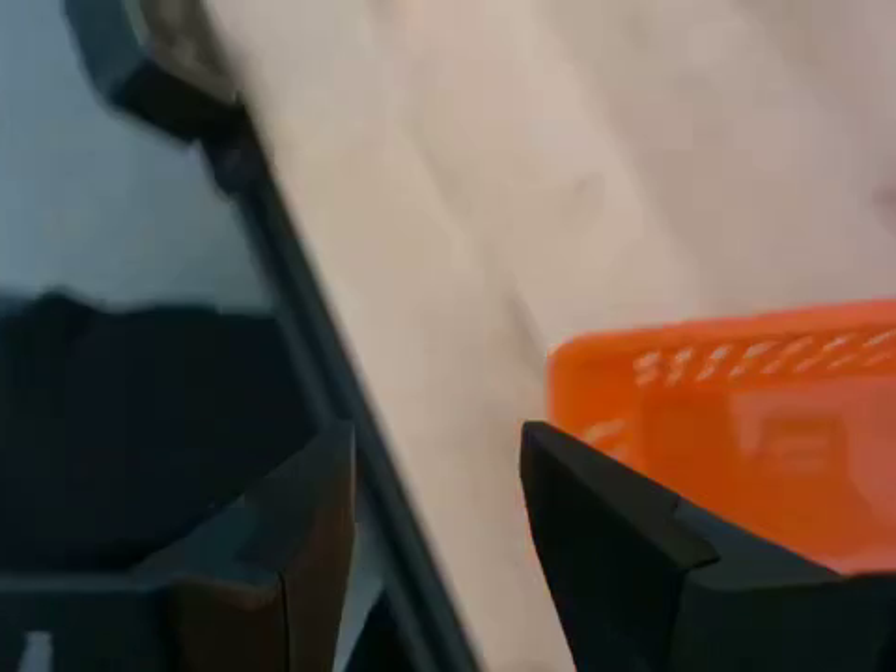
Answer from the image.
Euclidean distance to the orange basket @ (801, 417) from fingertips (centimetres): 10.6
